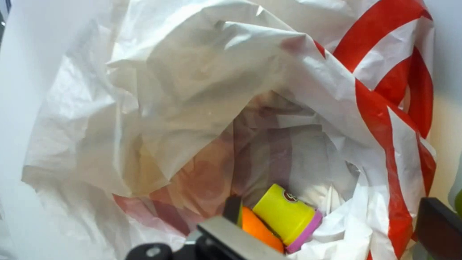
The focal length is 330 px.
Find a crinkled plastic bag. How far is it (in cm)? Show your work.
Pixel: (221, 97)
Opposite edges: (31, 139), (424, 139)
Size in the image = 424 − 31 = 393 px
Real size ≈ 31.5 cm
Depth = focal length × real size / size in the image = 330 × 31.5 / 393 = 26.5 cm
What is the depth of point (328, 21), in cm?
24.6
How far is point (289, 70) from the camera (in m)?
0.25
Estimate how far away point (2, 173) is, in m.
0.42
